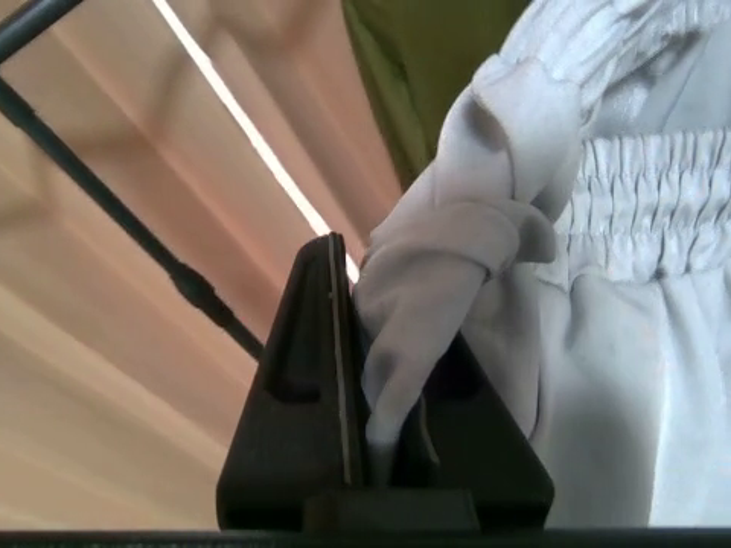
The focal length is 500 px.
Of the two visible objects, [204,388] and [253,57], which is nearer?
[253,57]

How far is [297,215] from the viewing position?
0.75m

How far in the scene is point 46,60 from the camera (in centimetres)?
53.9

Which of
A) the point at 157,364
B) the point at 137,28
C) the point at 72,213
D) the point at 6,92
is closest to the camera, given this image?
the point at 6,92

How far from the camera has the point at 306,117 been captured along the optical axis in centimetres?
69.2

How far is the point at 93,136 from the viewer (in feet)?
1.95

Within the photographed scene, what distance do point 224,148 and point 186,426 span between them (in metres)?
0.55

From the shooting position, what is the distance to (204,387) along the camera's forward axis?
911 millimetres

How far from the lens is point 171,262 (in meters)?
0.52

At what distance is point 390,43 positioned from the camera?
0.61 m

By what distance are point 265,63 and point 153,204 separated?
0.809 feet

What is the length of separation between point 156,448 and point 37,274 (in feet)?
1.58

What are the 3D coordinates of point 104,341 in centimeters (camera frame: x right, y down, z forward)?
(-40.4, 10.5, 73.6)

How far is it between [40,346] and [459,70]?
0.72 meters

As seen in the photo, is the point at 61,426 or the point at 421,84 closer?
the point at 421,84

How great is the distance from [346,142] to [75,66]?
378 millimetres

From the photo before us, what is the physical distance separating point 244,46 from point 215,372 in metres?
0.59

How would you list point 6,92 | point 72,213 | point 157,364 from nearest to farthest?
point 6,92 → point 72,213 → point 157,364

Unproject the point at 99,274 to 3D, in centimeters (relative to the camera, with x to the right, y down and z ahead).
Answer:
(-39.8, 0.1, 71.4)

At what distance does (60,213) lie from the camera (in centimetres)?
65.1

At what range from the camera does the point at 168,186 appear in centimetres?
68.9

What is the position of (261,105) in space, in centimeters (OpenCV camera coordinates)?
(-13.1, -21.2, 61.8)

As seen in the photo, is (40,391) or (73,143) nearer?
(73,143)
